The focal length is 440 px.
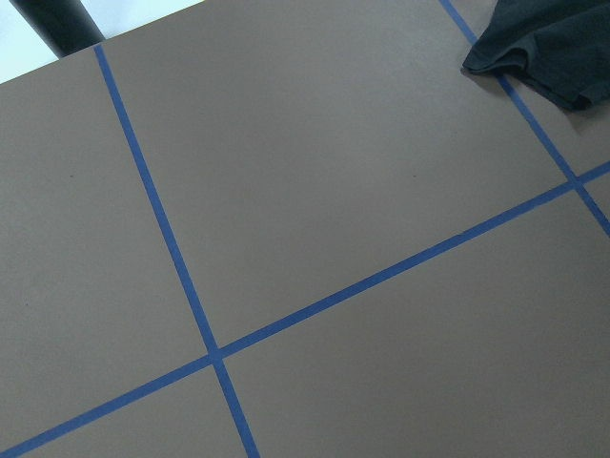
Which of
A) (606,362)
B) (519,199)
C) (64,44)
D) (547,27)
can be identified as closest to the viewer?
(606,362)

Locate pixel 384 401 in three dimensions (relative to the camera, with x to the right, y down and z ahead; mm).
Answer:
(72, 154, 403)

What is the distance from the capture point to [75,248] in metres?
0.460

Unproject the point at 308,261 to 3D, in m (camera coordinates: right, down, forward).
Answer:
(0.003, 0.030, 0.445)

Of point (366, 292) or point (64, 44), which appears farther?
point (64, 44)

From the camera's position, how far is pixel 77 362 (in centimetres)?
42.6

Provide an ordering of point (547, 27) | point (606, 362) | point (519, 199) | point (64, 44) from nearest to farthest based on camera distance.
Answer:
point (606, 362)
point (519, 199)
point (547, 27)
point (64, 44)

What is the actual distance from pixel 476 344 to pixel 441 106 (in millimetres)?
255

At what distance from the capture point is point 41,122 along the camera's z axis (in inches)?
19.93

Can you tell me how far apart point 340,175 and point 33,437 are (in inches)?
15.25

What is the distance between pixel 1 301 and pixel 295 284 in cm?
29.9

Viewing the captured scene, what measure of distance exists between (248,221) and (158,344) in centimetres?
14.8

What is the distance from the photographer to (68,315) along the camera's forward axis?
1.443ft

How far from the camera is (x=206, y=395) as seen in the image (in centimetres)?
41.2

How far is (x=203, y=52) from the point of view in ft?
1.720

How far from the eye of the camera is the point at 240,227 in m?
0.458

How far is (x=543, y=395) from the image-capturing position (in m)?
0.398

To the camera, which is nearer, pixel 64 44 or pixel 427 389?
pixel 427 389

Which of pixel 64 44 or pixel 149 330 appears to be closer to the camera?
pixel 149 330

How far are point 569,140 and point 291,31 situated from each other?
335mm

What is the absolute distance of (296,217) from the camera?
459mm

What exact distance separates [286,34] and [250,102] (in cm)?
9.9

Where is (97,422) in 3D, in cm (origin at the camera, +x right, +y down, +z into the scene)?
(-19.2, 17.6, 40.9)
